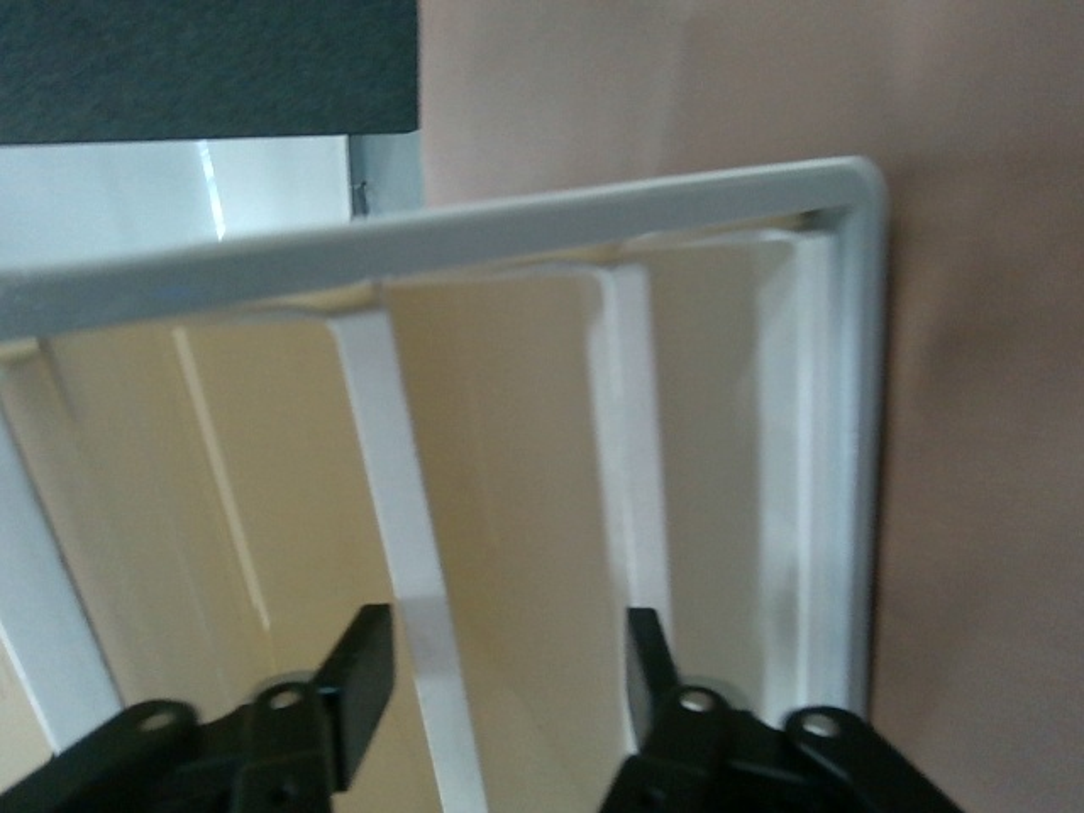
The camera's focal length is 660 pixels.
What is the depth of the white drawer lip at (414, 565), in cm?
15.8
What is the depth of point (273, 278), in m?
0.124
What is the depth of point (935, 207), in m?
0.186
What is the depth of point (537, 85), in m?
0.378
